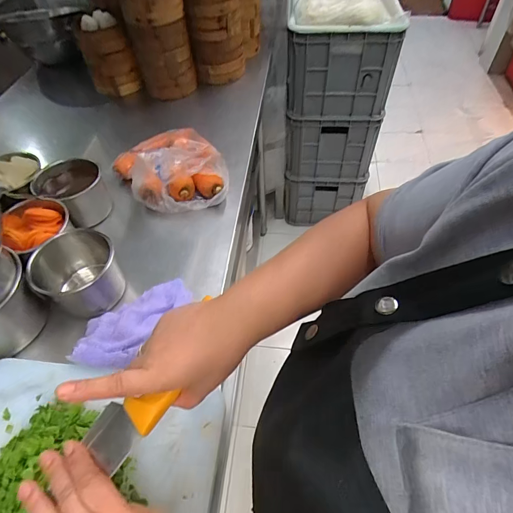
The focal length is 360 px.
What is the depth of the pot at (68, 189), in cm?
67.0
